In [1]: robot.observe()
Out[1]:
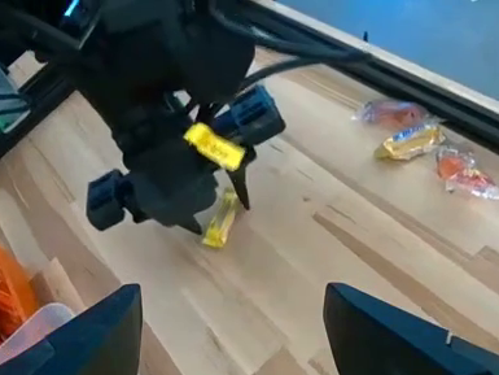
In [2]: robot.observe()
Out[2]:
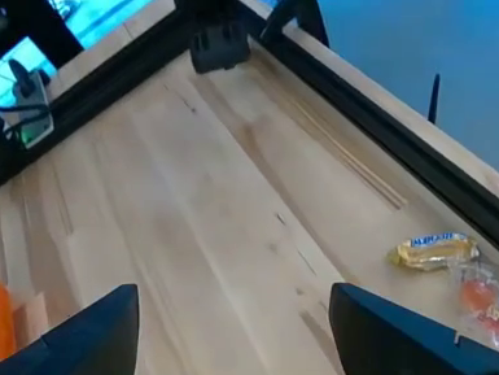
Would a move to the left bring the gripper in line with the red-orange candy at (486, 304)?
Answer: no
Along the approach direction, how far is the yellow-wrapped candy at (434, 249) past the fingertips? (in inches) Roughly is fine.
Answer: 7 inches
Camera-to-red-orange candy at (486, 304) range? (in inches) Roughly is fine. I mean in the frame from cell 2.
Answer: 11 inches
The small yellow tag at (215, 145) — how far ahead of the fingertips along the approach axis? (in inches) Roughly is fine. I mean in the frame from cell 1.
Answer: 8 inches
